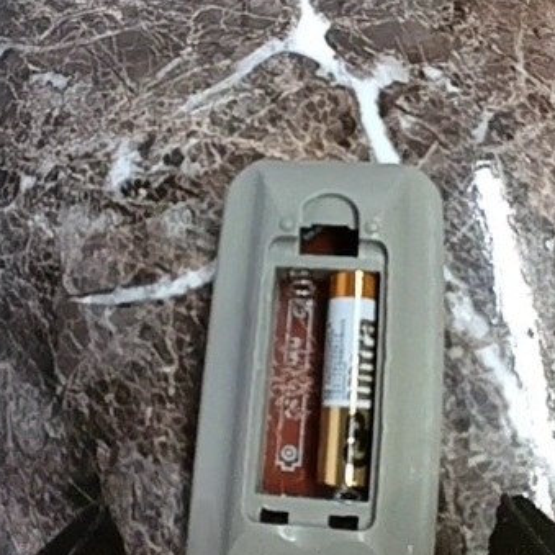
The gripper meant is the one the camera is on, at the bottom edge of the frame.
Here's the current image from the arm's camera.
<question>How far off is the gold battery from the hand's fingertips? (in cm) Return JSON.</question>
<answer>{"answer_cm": 3.8}</answer>
